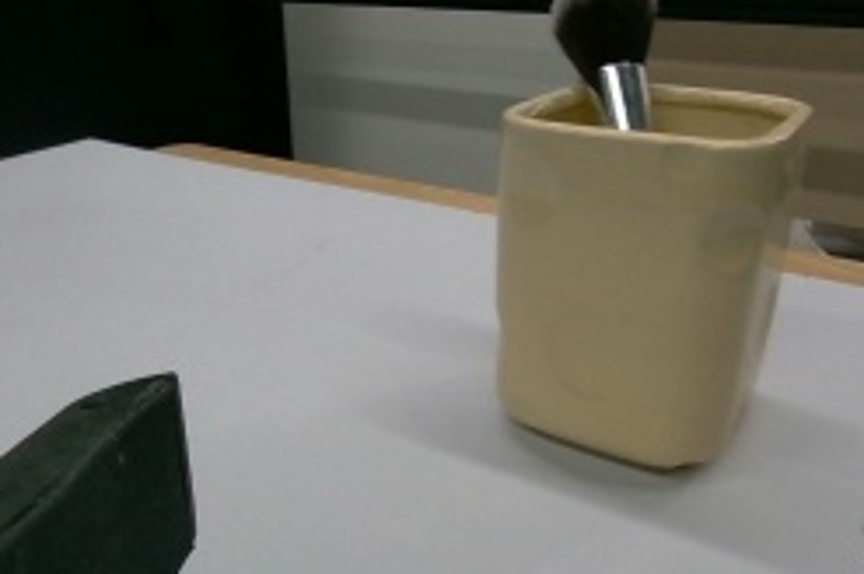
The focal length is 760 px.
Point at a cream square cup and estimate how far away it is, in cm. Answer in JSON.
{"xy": [641, 225], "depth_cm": 20.8}
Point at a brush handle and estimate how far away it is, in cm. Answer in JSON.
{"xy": [620, 75], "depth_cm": 25.3}
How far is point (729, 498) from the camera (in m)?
0.238
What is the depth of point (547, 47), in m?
1.485
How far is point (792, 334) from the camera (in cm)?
33.9
